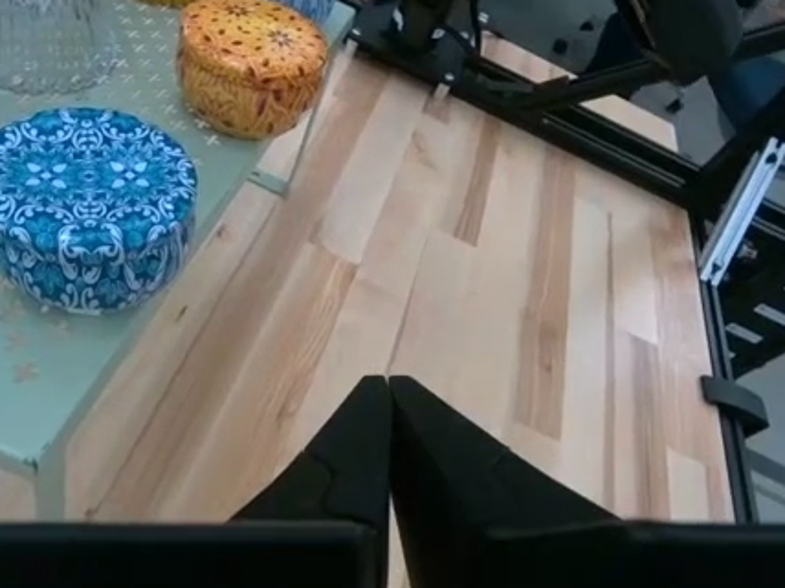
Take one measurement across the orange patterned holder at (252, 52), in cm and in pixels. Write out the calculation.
Physical size ~ 6.1 cm
Edges: (176, 58), (322, 76)
Size in the image = sqrt((322 - 176)**2 + (76 - 58)**2) = 147 px
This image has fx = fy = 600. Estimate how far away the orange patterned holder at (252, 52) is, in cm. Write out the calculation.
Depth = focal length * physical size / size in the image = 600 * 6.1 / 147 = 24.9 cm
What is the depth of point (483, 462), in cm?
7.1
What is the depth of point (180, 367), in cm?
36.4
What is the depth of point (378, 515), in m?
0.060
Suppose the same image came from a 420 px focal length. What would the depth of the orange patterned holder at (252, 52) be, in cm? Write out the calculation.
Depth = focal length * physical size / size in the image = 420 * 6.1 / 147 = 17.4 cm
